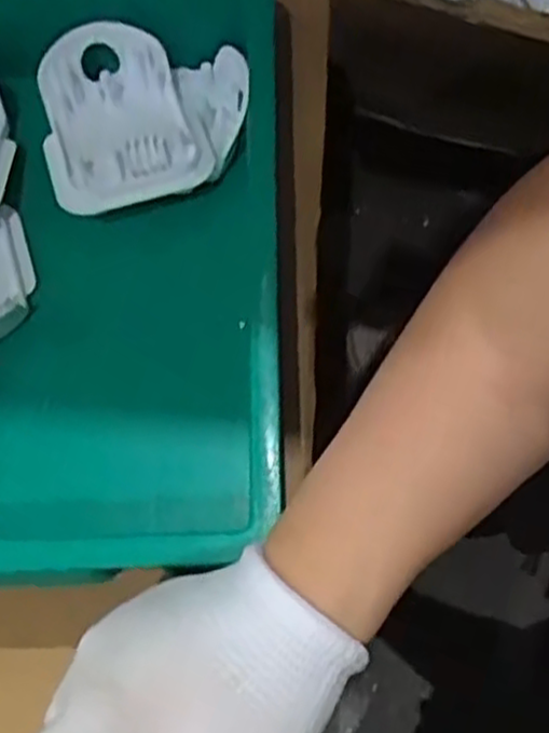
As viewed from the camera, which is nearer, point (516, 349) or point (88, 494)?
point (516, 349)

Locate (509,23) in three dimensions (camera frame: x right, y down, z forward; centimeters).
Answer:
(12.1, -17.6, 44.2)

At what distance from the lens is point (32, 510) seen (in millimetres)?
420

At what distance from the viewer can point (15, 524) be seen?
16.47 inches

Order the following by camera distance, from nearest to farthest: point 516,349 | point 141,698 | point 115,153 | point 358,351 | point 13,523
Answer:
point 141,698, point 516,349, point 13,523, point 115,153, point 358,351

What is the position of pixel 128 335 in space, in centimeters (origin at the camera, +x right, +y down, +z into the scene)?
(-7.8, -1.6, 44.1)

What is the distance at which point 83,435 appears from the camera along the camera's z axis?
429 millimetres

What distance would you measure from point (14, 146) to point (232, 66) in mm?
133

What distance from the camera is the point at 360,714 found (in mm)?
728

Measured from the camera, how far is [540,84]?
0.52 m

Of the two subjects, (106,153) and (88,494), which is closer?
(88,494)

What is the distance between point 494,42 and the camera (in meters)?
0.47

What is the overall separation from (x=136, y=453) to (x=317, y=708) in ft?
0.69

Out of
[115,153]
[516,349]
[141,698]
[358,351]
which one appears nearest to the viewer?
[141,698]

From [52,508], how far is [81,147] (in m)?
0.20

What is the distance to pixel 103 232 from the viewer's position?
1.527 ft

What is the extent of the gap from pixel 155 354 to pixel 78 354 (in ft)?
0.14

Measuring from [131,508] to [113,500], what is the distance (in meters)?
0.01

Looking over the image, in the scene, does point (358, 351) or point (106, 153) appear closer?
point (106, 153)

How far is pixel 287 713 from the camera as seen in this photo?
240mm

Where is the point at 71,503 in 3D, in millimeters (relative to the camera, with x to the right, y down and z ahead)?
(-105, 71, 420)

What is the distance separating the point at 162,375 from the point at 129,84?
17.3 cm

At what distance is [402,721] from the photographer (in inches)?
28.44
